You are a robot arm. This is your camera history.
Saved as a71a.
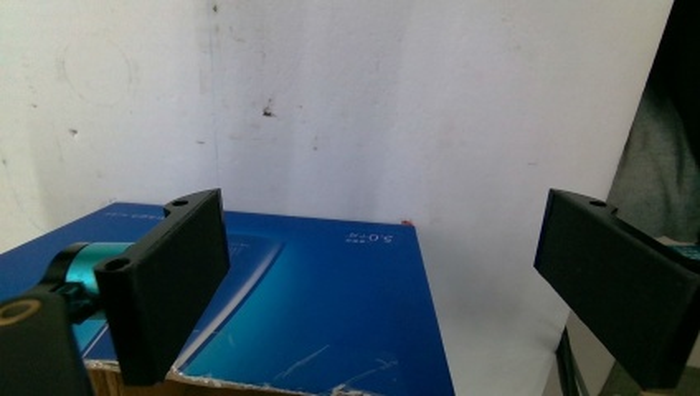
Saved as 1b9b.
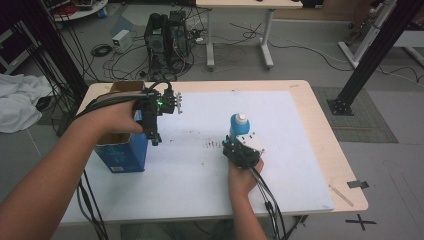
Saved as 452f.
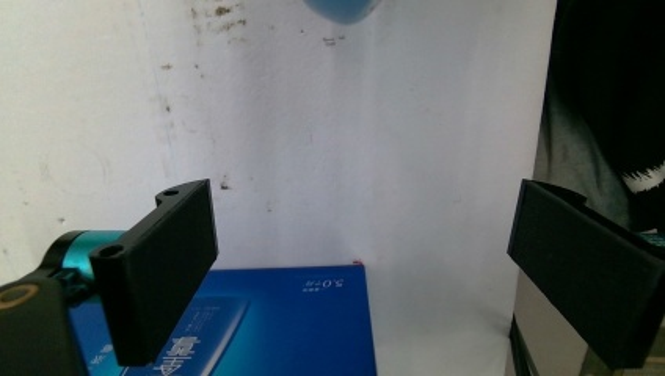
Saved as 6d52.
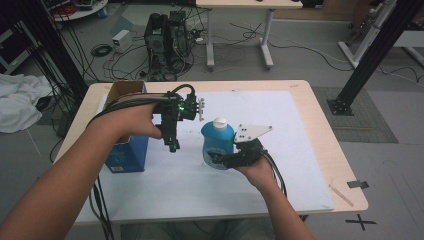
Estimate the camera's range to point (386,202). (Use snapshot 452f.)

29.5cm

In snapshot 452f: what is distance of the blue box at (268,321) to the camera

24.5cm

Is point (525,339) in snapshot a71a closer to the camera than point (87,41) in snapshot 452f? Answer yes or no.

no

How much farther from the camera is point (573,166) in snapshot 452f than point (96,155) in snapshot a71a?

10.8cm

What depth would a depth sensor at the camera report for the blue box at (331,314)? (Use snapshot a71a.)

17.7cm

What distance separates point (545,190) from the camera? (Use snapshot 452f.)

8.9cm

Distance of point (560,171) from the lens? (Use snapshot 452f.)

39.2cm

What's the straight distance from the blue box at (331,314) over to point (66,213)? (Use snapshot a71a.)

26.6cm

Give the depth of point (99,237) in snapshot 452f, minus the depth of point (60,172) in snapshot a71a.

-21.0cm

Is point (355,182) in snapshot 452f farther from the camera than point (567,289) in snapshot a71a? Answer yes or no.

yes

